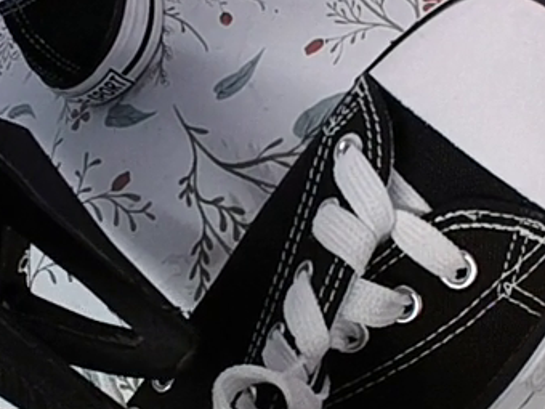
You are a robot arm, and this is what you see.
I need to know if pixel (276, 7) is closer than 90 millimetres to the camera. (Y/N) N
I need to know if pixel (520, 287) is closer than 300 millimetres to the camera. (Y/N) Y
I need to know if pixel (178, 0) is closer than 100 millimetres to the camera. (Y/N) N
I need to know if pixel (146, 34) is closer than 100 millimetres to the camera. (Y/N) N
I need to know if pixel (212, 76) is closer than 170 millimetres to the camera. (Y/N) N
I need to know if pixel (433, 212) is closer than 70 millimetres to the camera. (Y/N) N
